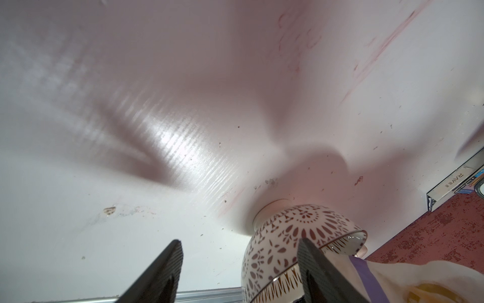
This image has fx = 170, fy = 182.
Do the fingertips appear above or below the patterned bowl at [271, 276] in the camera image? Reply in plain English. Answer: In the camera image, the fingertips are above the patterned bowl at [271, 276].
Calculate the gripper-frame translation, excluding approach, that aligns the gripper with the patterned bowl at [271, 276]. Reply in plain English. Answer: To face the patterned bowl at [271, 276] head-on, the hand should translate 1.9 centimetres right and 2.5 centimetres down.
